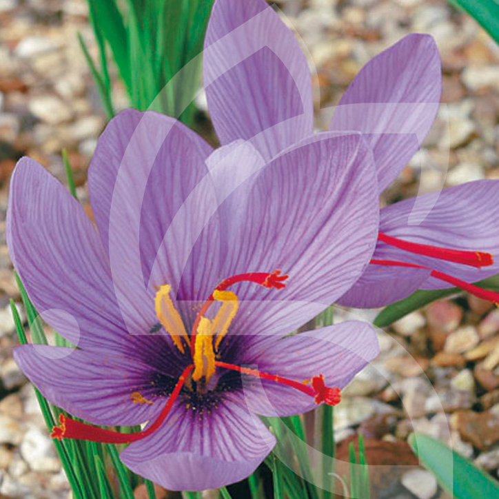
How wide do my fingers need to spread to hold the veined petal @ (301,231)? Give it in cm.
About 2.4 centimeters across.
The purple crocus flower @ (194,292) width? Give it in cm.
Roughly 6.7 centimeters.
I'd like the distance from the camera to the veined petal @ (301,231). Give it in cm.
The veined petal @ (301,231) sits about 22.4 centimeters away.
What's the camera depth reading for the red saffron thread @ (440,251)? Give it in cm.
Depth: 22.6 centimeters.
